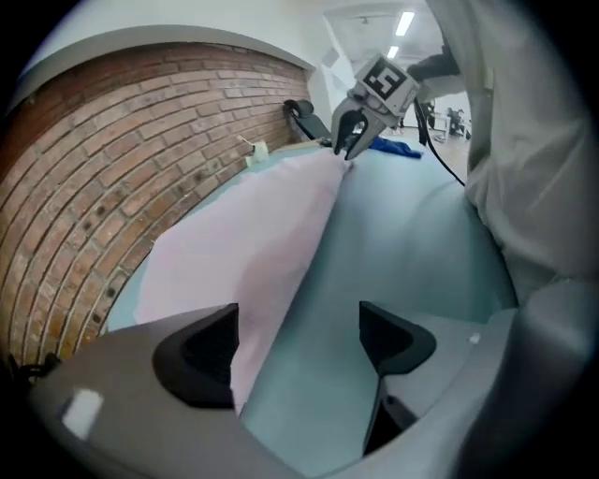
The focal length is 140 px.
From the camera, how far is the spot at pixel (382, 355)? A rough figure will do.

around 5cm

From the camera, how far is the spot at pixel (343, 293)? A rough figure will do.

around 14cm

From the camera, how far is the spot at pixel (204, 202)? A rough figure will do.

around 47cm

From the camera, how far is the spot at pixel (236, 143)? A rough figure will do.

around 58cm

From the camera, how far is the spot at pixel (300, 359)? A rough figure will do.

around 10cm

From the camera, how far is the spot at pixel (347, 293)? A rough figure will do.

around 14cm

